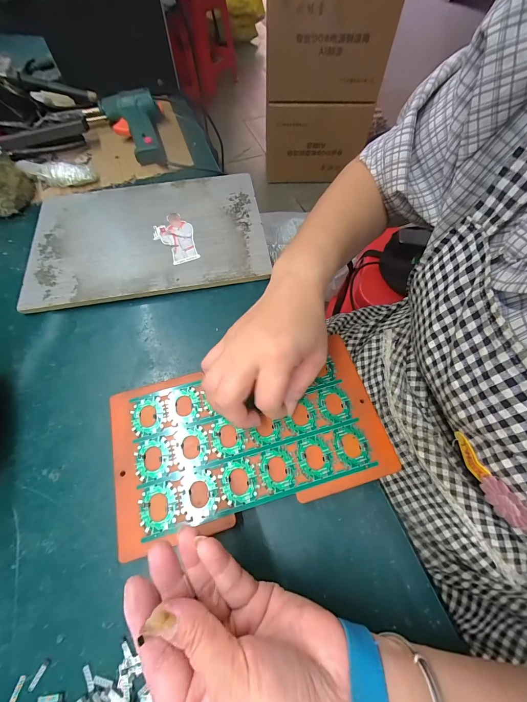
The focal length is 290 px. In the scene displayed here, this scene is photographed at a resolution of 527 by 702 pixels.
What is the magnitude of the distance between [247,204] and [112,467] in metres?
0.358

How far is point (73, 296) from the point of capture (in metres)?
0.331

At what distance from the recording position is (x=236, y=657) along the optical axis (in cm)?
14.0

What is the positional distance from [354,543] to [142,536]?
170 millimetres

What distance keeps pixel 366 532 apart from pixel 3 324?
1.428 ft

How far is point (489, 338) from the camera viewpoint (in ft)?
0.603

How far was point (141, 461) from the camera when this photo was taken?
0.251 metres

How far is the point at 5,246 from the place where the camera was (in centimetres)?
37.7

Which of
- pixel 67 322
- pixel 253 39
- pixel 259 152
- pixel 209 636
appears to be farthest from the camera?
pixel 253 39

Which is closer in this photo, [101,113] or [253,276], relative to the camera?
[253,276]

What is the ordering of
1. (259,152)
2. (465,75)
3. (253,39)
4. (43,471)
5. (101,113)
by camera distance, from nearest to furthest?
(465,75)
(43,471)
(101,113)
(259,152)
(253,39)

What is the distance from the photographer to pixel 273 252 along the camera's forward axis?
905 mm

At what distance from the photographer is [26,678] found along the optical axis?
0.203 metres

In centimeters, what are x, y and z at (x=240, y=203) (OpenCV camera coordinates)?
(-3.2, -20.5, 39.9)

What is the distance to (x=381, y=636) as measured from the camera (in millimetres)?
172

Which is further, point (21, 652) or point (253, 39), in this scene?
point (253, 39)

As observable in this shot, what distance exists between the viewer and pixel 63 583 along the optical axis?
22.7cm

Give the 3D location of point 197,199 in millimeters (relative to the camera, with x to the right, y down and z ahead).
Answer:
(-93, -214, 404)

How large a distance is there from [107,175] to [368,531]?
1.815 ft

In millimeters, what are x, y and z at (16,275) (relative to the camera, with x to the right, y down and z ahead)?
(-308, -94, 357)

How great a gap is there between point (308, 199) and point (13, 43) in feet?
3.994

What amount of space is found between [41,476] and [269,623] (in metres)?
0.229

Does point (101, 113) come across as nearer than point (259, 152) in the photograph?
Yes
